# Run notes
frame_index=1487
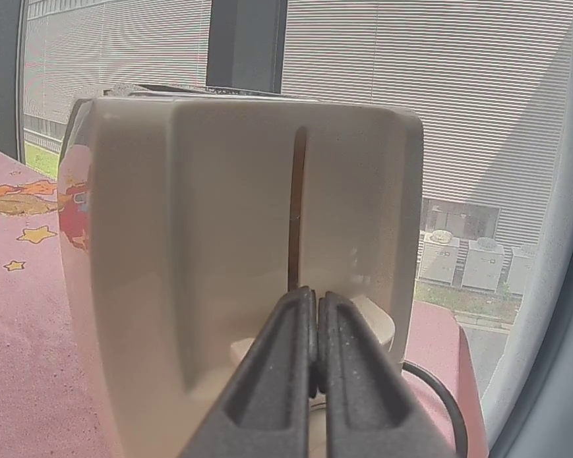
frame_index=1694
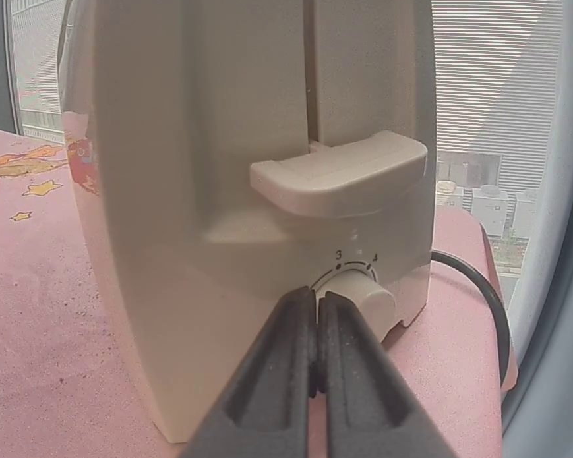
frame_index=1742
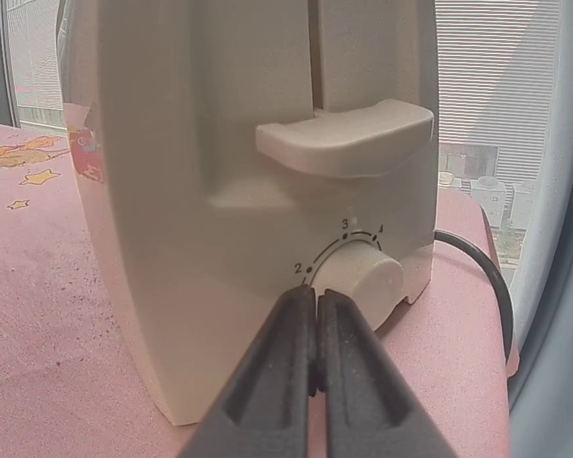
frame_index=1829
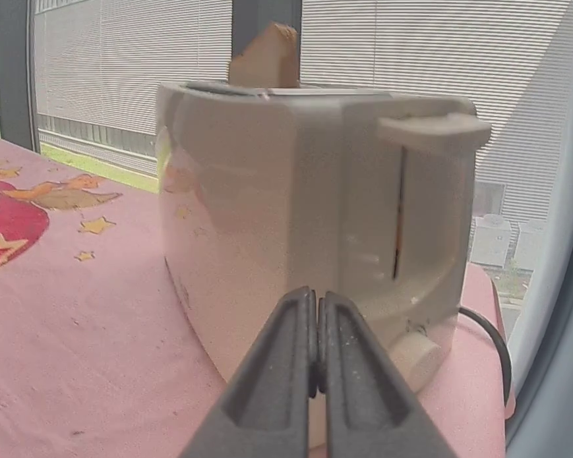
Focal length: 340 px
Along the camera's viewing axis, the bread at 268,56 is 17cm out.
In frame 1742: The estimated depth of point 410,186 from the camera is 12cm.
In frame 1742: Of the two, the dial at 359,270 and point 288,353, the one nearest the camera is point 288,353.
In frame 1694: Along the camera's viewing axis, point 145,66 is 6cm out.
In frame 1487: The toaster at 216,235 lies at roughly 9cm from the camera.
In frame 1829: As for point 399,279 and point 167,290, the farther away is point 167,290.
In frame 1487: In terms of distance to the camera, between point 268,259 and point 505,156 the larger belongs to point 505,156.
